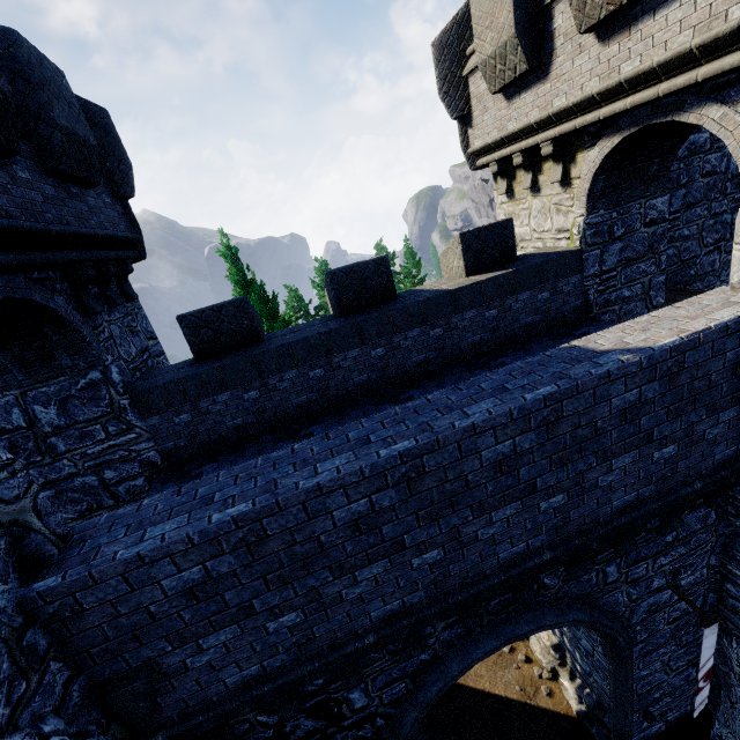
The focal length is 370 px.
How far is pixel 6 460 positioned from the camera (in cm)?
369

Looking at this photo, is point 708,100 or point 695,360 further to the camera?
point 708,100

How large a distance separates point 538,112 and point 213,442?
9.41 metres

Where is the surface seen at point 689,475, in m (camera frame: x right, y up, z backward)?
(4.87, -1.61, -5.64)

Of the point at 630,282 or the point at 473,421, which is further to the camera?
the point at 630,282

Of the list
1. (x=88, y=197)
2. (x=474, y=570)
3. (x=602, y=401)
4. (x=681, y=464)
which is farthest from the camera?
(x=88, y=197)

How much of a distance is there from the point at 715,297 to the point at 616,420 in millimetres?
2745

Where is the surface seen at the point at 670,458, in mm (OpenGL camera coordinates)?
(4371, -1289, -5391)

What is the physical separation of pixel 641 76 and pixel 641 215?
3395mm

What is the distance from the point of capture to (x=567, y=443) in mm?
4762

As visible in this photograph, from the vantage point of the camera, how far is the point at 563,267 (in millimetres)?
8156

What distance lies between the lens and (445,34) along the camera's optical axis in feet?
30.1

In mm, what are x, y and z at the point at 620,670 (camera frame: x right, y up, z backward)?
(5111, -6126, -7555)

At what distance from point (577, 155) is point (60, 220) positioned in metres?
9.48

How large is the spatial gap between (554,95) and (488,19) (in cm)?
210

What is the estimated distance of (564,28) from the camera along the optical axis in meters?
6.50

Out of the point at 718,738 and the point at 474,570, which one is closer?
the point at 474,570

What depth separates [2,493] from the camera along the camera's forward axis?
3588 mm

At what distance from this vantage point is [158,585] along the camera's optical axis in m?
3.85

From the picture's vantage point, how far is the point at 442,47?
9.31 metres

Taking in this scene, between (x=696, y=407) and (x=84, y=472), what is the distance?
10044mm

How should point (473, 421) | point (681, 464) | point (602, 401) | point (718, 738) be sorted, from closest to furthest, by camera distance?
point (473, 421), point (602, 401), point (681, 464), point (718, 738)

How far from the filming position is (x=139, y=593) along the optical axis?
3818mm
